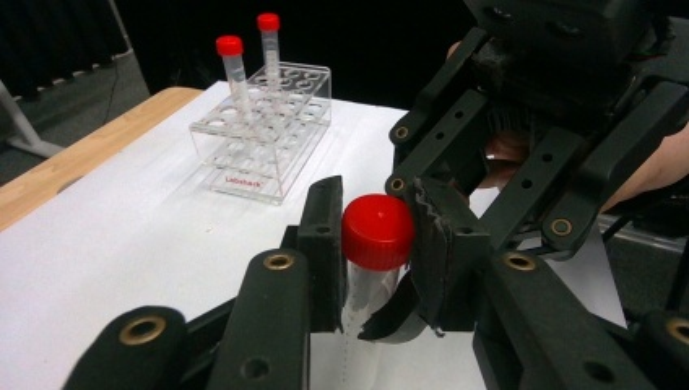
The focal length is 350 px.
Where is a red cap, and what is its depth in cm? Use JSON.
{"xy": [376, 218], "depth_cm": 9.1}
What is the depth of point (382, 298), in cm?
10.6
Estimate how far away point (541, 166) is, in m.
0.110
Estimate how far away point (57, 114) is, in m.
1.711
